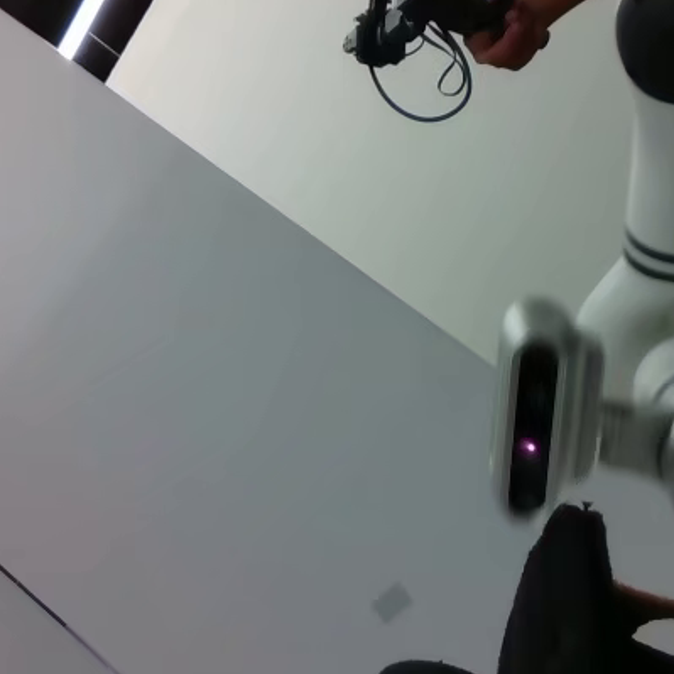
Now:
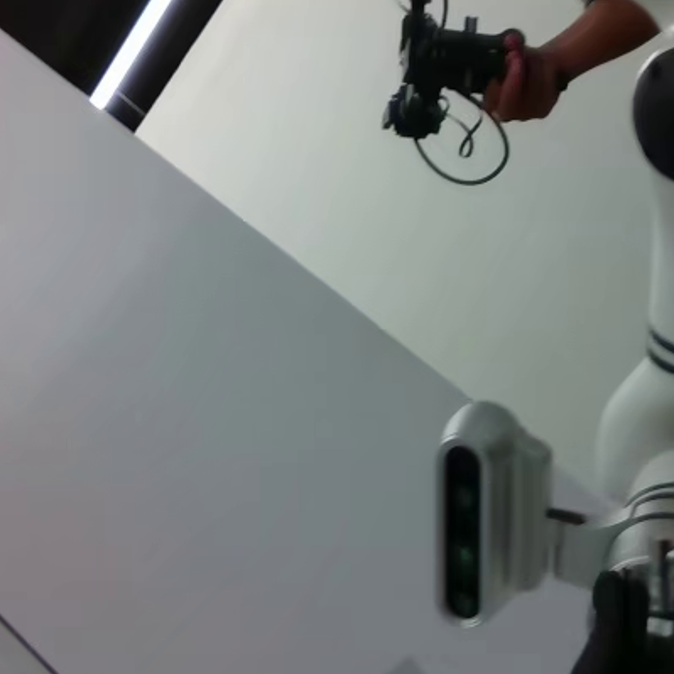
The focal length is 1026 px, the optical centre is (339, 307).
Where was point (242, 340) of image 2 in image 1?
[224, 288]
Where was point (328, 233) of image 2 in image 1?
[306, 174]
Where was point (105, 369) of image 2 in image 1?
[91, 320]
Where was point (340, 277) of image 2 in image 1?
[320, 218]
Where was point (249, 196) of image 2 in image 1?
[225, 139]
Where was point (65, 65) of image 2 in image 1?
[32, 12]
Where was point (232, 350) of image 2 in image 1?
[214, 298]
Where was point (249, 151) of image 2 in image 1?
[223, 93]
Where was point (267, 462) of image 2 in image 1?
[253, 405]
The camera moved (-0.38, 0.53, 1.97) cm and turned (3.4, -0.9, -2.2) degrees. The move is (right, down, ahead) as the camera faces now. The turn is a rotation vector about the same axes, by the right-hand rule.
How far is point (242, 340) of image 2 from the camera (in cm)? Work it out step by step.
In image 1: (224, 288)
Lens distortion: small
Without the rotation = (224, 288) rotated by (-3.4, 0.9, 2.2) degrees = (240, 345)
Disparity in y = 345 - 340 = 5 px, too small to triangulate
Depth ≈ 88.1 cm
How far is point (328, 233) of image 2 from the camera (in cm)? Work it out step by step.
In image 1: (306, 174)
Lens distortion: small
Without the rotation = (306, 174) rotated by (-3.4, 0.9, 2.2) degrees = (326, 235)
Disparity in x = 326 - 328 = -2 px, too small to triangulate
Depth ≈ 286.2 cm
